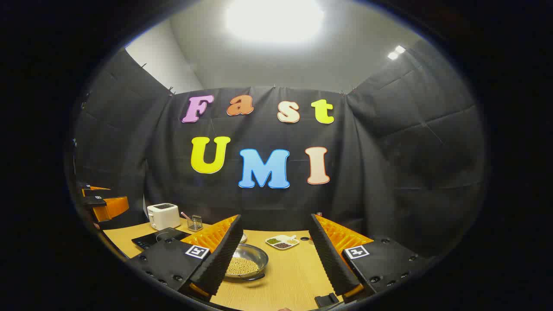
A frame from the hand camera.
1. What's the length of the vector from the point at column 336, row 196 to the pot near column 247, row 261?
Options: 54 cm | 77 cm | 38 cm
77 cm
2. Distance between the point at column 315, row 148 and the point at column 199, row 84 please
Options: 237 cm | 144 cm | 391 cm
237 cm
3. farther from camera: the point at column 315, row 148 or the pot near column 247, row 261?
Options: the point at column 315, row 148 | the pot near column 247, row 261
the point at column 315, row 148
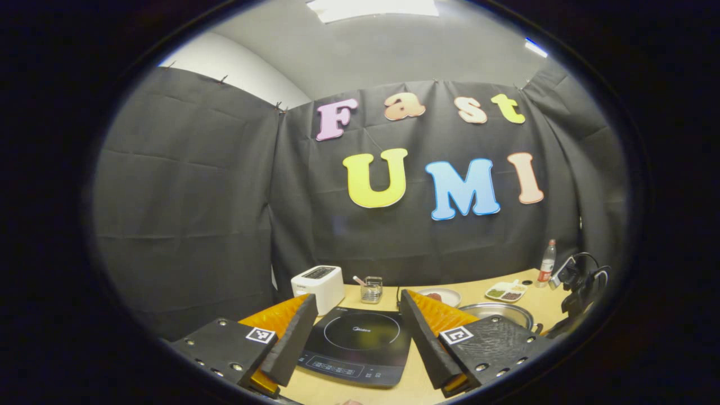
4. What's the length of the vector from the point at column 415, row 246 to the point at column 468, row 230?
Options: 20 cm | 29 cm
29 cm
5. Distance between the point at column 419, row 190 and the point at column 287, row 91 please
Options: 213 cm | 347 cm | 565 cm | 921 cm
213 cm
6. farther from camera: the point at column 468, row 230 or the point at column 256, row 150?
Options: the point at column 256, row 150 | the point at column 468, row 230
the point at column 256, row 150
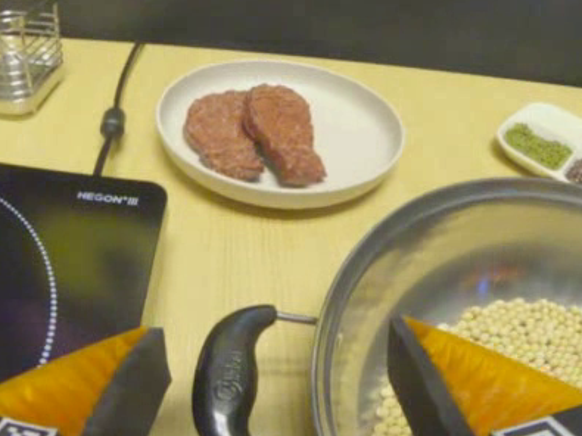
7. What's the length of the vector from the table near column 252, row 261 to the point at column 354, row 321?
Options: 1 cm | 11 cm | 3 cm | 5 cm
11 cm
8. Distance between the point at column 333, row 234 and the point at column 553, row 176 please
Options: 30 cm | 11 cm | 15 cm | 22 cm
22 cm
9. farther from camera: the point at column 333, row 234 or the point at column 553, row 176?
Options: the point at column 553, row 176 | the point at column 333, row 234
the point at column 553, row 176
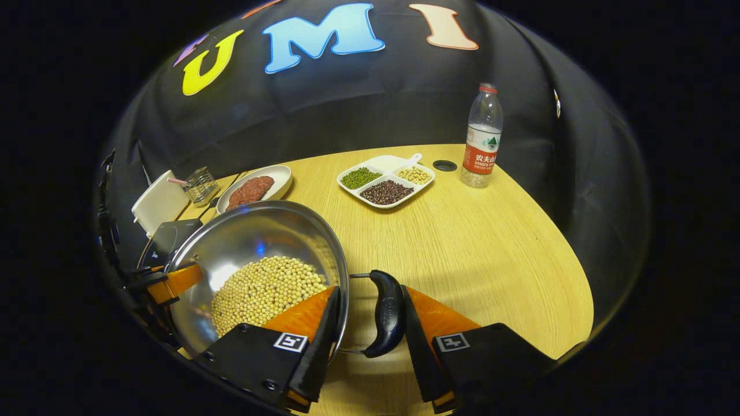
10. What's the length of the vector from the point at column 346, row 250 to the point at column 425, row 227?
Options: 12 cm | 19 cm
12 cm
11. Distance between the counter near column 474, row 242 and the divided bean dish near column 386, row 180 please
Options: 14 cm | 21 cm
21 cm
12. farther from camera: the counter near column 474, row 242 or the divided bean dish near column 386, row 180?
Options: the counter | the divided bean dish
the divided bean dish
